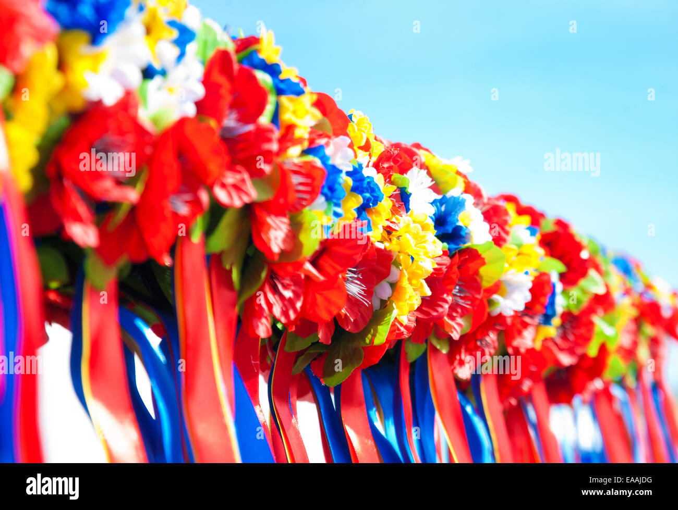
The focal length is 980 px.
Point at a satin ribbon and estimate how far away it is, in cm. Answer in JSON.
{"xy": [201, 360], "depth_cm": 53.8}
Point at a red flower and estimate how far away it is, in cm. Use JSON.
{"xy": [238, 126], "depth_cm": 52.7}
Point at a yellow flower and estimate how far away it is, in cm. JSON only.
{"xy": [75, 69], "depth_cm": 44.5}
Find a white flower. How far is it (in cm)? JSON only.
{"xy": [119, 64], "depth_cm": 46.1}
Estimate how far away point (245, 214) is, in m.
0.553
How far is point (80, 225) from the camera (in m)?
0.453
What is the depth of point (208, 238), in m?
0.539
